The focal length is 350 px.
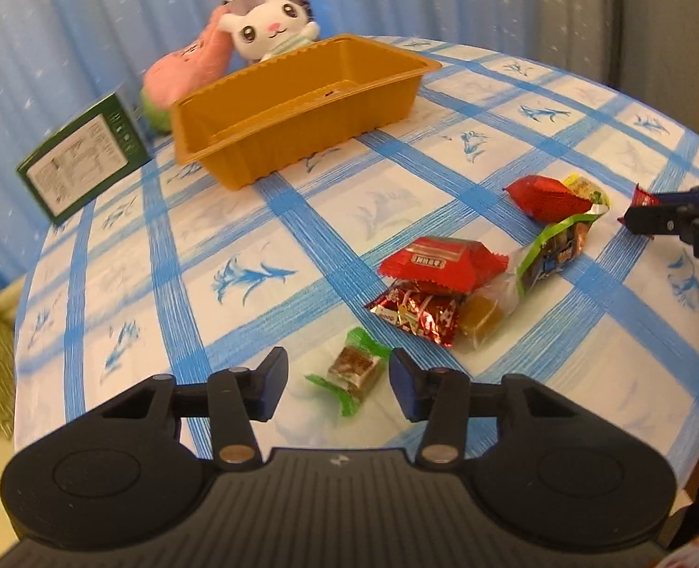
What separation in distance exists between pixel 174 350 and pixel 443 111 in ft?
1.16

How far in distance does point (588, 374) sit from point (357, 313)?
139 mm

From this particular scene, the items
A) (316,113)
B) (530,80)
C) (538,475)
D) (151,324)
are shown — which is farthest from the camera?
(530,80)

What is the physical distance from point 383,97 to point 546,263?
23.0cm

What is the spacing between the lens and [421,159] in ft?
0.96

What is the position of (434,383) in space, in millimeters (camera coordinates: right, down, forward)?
(25, 30, 98)

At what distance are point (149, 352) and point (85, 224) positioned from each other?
299 mm

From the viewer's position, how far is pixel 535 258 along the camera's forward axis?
0.517ft

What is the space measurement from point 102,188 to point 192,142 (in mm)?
244

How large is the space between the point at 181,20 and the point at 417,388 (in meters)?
0.90

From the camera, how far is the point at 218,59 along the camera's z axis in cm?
47.1

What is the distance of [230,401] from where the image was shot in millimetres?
80

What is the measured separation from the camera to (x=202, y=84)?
47.0 cm

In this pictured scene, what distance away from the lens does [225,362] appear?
202 millimetres

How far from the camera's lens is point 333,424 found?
0.17 meters

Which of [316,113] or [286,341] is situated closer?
[286,341]

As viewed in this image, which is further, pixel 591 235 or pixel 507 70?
pixel 507 70

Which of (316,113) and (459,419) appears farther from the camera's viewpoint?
(316,113)

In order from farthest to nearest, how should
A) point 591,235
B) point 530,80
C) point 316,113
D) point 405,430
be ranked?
point 530,80 > point 316,113 > point 591,235 > point 405,430

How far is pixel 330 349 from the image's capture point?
0.638ft

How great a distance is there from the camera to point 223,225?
0.953ft

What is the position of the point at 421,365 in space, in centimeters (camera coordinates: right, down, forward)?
(3.8, 4.3, 17.7)

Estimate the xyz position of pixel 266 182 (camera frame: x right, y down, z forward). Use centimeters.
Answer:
(-8.0, -9.8, 32.0)
